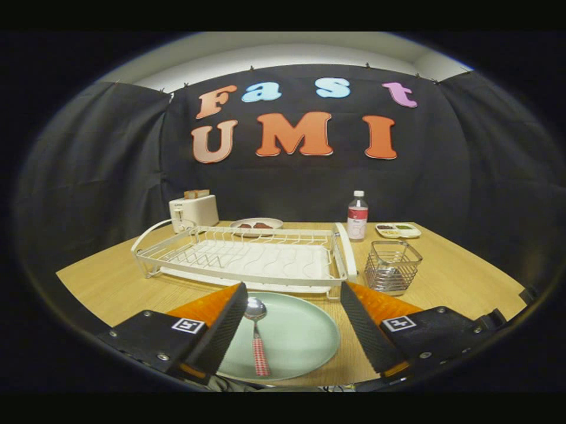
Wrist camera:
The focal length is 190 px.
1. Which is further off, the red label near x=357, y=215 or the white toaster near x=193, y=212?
the white toaster
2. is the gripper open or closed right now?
it's open
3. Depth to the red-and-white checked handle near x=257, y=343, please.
approx. 173 mm
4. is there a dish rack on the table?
yes, there's a dish rack on the table.
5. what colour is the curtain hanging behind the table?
black
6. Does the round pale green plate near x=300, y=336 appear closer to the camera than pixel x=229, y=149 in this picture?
yep
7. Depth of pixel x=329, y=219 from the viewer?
approx. 838 mm
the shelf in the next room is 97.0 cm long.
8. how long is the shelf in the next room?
the shelf in the next room is 97.0 cm long.
